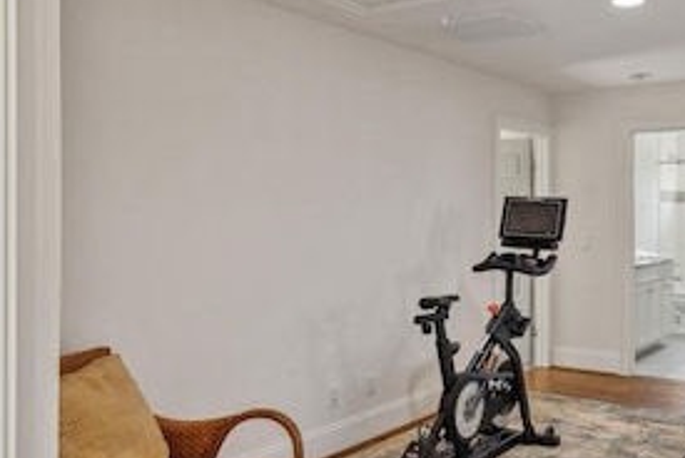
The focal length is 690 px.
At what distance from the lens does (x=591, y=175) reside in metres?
5.55

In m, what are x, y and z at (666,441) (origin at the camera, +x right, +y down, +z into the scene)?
(1.88, 1.24, 3.73)

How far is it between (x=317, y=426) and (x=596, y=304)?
9.30 feet

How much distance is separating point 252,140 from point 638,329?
422cm

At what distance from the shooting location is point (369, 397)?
13.6 ft

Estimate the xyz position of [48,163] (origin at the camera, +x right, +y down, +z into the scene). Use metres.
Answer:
(-0.59, -0.14, 1.64)

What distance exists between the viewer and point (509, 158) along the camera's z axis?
6.08 meters

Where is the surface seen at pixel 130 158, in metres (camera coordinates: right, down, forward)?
(-0.82, -0.29, 3.11)

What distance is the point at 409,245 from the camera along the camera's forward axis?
440cm

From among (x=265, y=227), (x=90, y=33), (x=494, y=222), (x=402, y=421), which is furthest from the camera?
(x=494, y=222)

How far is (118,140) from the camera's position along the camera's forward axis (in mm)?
3069

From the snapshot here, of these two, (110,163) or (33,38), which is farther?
(110,163)

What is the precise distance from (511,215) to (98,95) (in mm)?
2159

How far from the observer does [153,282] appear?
3.20 m

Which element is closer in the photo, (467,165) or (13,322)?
(13,322)

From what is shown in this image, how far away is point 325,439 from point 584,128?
3361 millimetres

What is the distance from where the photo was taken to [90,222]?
2.99m

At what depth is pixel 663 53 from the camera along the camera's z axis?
4110mm

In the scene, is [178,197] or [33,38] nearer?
[33,38]

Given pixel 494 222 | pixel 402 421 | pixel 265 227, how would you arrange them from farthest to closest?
pixel 494 222 → pixel 402 421 → pixel 265 227

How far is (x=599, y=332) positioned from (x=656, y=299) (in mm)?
1264

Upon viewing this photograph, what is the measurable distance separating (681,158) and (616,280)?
9.60 ft

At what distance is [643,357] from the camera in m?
6.12
